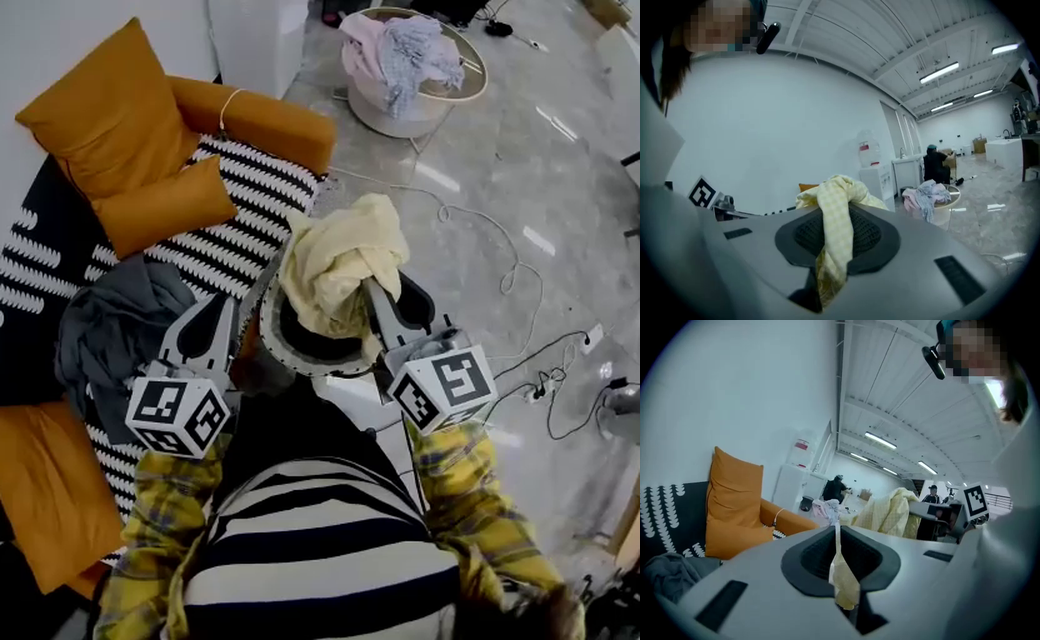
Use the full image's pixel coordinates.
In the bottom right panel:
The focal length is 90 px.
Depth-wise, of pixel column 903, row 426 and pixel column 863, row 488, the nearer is pixel column 903, row 426.
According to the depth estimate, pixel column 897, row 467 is 15 feet from the camera.
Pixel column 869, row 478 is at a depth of 16 feet.
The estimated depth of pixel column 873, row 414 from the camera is 7 feet.
